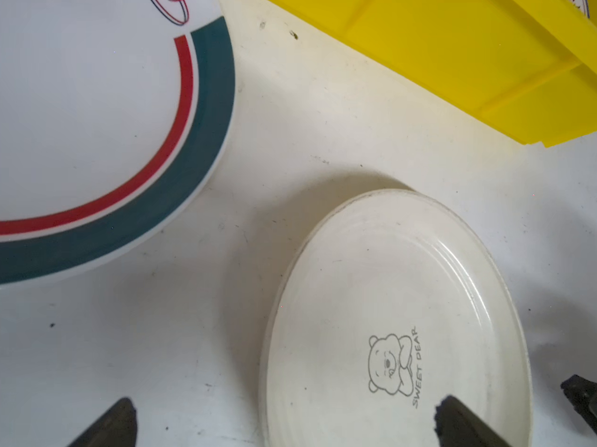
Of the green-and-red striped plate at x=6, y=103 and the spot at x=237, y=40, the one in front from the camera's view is the green-and-red striped plate at x=6, y=103.
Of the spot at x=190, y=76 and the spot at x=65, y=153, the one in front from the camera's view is the spot at x=65, y=153.
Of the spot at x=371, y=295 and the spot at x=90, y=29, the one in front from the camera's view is the spot at x=90, y=29.
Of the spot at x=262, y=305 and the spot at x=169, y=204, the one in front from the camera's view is the spot at x=169, y=204.
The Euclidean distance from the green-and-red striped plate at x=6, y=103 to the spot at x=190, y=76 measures 8 centimeters.
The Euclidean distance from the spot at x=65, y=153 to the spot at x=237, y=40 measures 12 centimeters.
